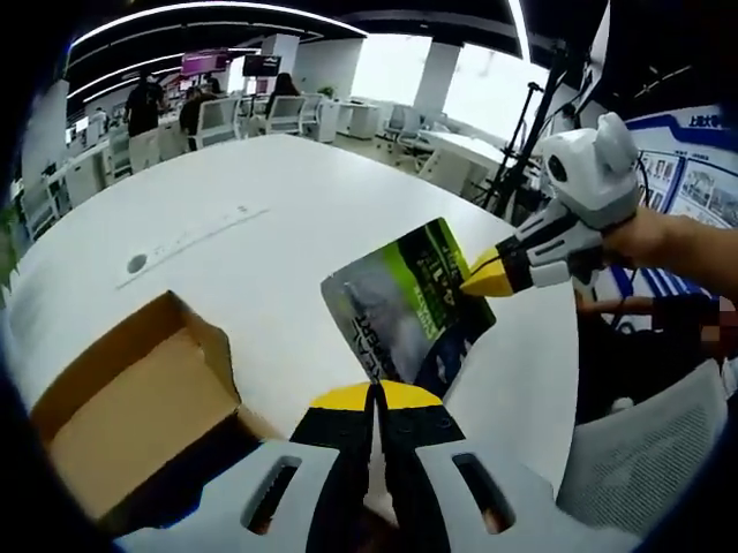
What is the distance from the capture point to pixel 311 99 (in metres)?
2.73

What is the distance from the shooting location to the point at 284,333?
226 millimetres

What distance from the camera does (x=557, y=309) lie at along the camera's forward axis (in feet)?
1.13

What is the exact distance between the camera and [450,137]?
194.2 centimetres

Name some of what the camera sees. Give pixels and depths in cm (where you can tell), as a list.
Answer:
- soft pouch (398,305): 15.3 cm
- big white round table (264,196): 42.0 cm
- open cardboard shoe box (138,403)

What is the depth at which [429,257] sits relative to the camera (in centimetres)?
18.6

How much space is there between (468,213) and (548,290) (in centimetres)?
26.2

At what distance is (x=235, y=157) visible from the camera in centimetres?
58.2

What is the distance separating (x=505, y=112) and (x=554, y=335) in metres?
4.69

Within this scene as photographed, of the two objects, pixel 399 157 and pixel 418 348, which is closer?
pixel 418 348

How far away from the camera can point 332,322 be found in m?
0.25

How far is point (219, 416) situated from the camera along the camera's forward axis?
0.08 metres

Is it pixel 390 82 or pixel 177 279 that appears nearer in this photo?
pixel 177 279

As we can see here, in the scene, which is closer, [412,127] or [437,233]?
[437,233]

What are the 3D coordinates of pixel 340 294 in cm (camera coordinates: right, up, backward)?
(-2.0, -1.1, -13.2)

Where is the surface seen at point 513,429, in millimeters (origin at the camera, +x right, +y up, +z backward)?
(140, -159, -183)

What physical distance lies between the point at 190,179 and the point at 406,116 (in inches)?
149.84

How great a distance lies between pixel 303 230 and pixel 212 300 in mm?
176
